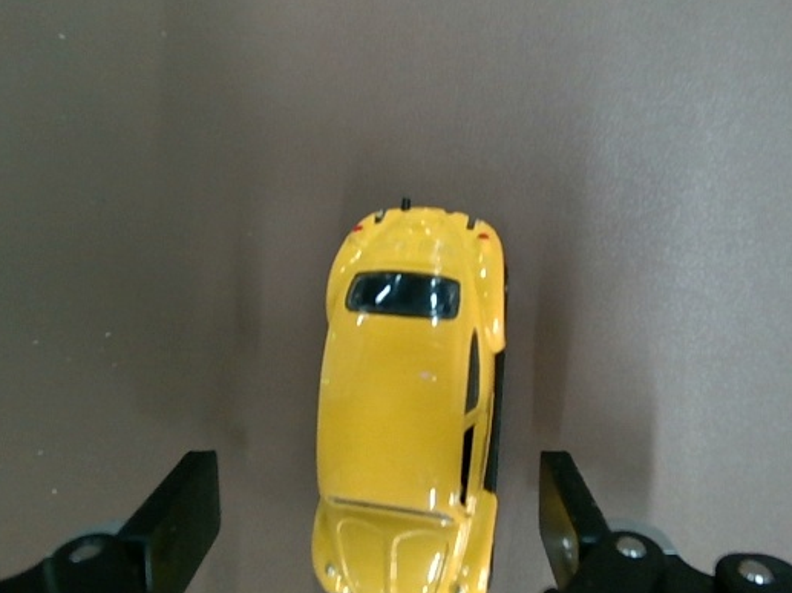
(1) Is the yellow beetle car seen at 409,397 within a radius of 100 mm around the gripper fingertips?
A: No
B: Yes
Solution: B
